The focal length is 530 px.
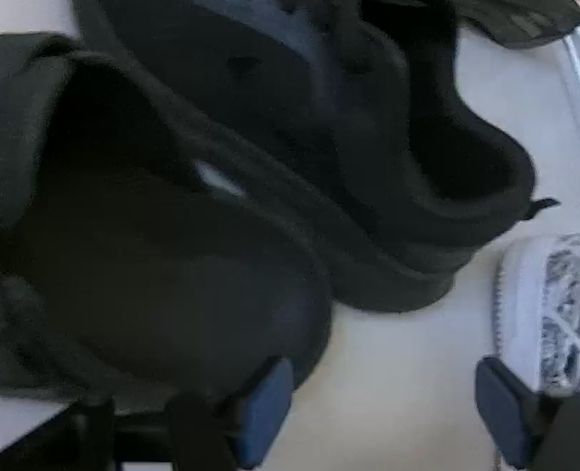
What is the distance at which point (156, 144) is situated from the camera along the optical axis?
0.205 metres

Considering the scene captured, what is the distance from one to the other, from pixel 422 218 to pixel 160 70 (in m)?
0.139

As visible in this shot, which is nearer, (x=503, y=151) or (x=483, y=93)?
(x=503, y=151)

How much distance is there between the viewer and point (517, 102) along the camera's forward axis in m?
0.484

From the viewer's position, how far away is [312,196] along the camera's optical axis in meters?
0.247

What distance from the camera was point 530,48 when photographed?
19.98 inches

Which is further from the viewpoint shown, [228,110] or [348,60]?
[228,110]

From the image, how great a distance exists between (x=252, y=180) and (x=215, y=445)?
18.5 cm

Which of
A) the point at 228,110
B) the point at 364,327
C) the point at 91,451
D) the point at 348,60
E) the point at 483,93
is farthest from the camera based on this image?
the point at 483,93

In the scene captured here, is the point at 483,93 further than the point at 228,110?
Yes

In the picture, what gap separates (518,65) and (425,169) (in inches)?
12.54

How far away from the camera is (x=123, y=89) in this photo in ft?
0.575

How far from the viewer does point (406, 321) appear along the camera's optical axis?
1.029 feet

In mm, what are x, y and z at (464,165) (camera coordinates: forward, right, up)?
(275, 96, 39)

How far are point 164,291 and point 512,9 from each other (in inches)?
15.92

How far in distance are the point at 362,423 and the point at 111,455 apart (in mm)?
219

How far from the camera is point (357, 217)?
0.812 ft

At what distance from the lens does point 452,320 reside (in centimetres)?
33.6

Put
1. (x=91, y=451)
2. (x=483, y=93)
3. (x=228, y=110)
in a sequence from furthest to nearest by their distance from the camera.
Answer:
(x=483, y=93) → (x=228, y=110) → (x=91, y=451)

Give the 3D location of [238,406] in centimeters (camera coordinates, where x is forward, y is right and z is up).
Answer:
(10.1, -1.1, -3.4)

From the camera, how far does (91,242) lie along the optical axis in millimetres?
207

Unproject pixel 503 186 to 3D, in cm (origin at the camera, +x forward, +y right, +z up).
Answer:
(25.0, 10.9, 2.6)

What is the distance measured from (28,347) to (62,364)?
1.5cm
